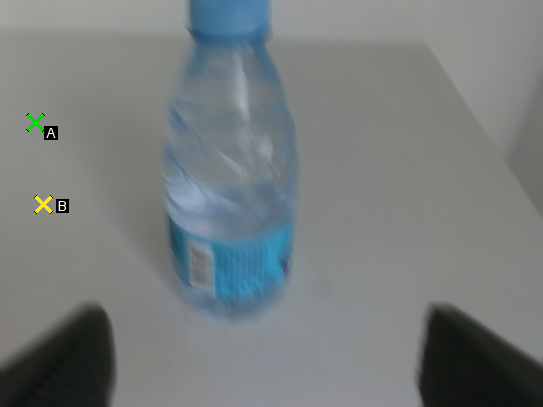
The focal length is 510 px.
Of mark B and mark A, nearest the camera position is mark B.
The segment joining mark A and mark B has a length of 116 mm.
